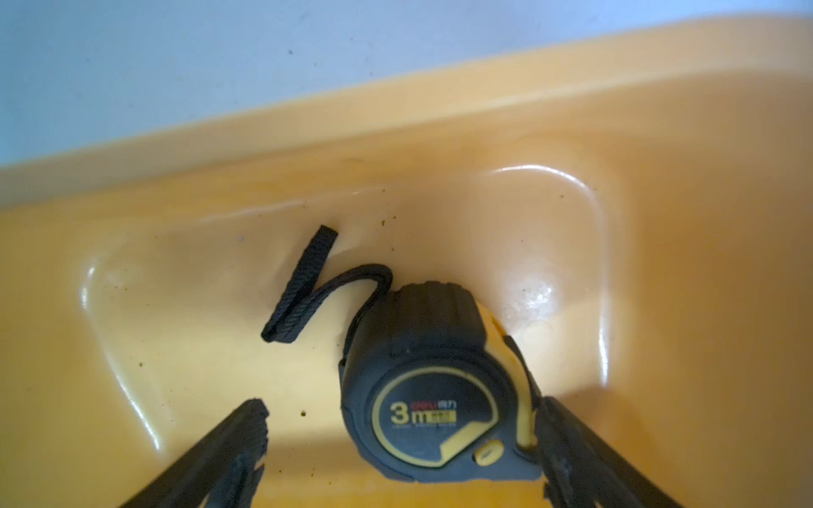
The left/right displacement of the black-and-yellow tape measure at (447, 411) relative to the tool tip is 1.3 centimetres to the right.
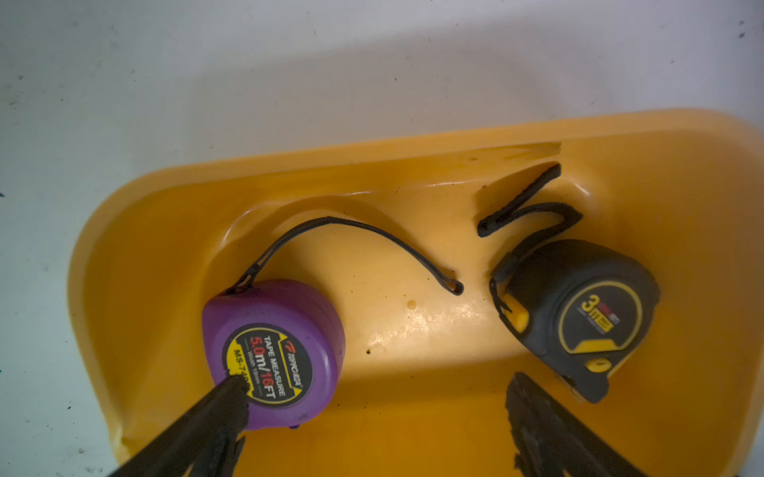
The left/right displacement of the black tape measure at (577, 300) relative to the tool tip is 9.2 centimetres to the right.
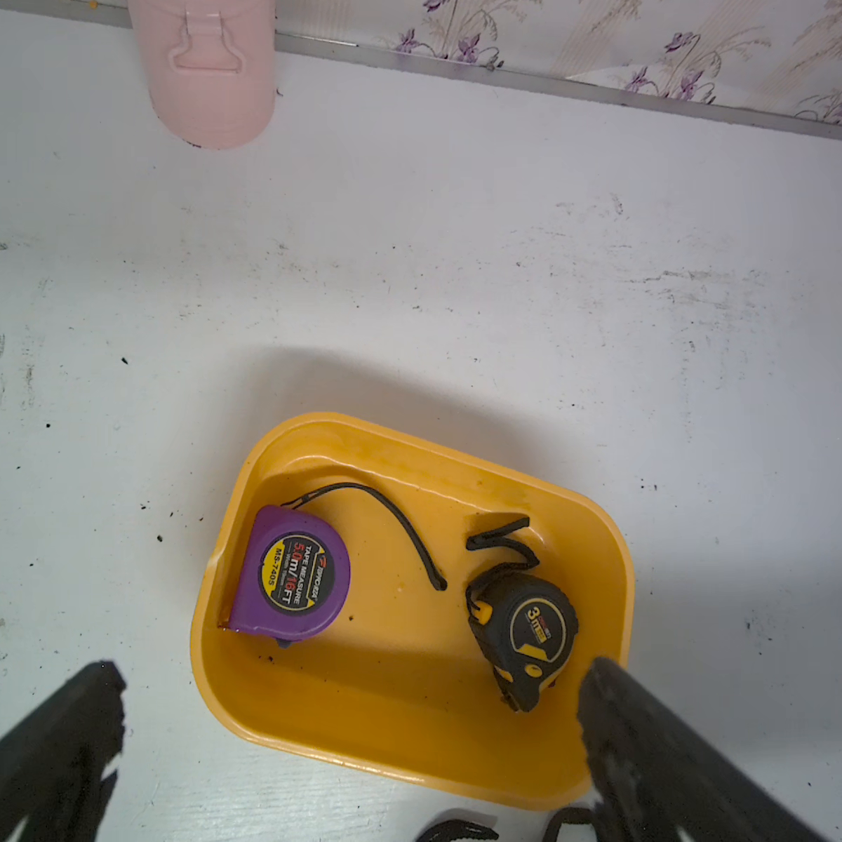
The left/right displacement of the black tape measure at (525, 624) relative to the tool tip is 11.1 centimetres to the right.
